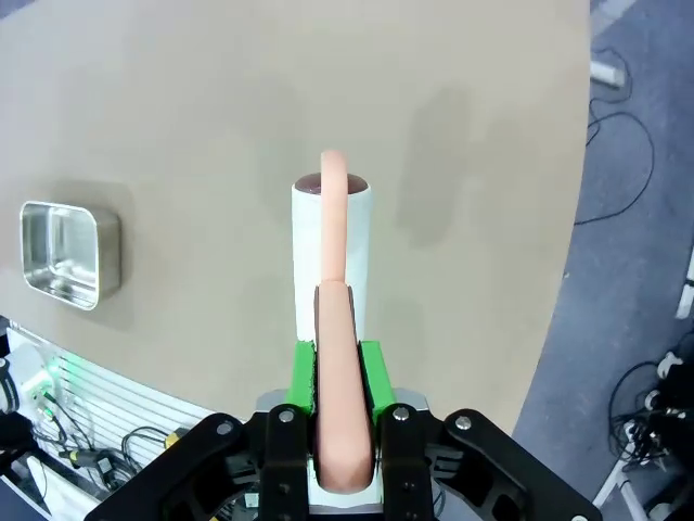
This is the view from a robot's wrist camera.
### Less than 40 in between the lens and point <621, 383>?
No

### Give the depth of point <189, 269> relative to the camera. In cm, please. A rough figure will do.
Estimated at 44 cm.

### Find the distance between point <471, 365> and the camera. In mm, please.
Approximately 398 mm.

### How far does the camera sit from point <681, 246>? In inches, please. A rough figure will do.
43 in.

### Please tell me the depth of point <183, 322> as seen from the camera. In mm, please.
The depth is 456 mm.

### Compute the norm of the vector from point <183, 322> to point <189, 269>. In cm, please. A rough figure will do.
Looks like 7 cm.

